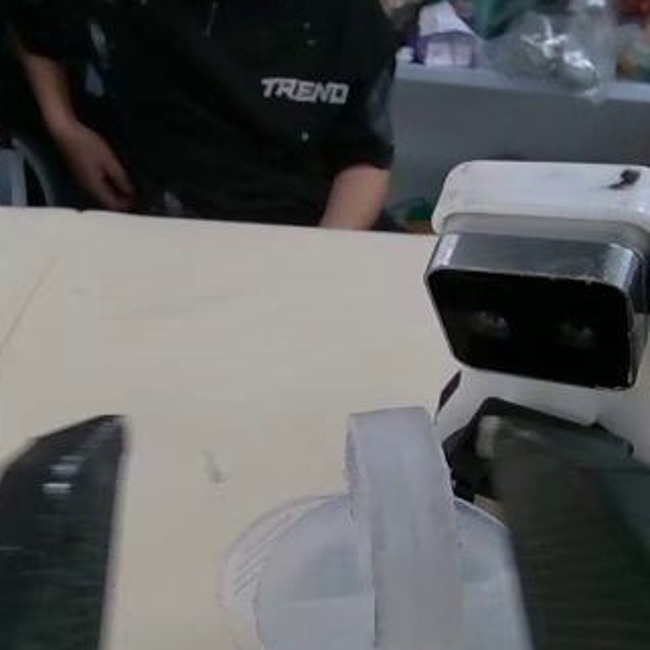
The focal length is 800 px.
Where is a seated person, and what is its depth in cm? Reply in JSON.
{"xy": [217, 47], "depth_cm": 95.4}
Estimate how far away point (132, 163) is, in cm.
105.2
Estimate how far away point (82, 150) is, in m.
1.040
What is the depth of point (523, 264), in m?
0.152
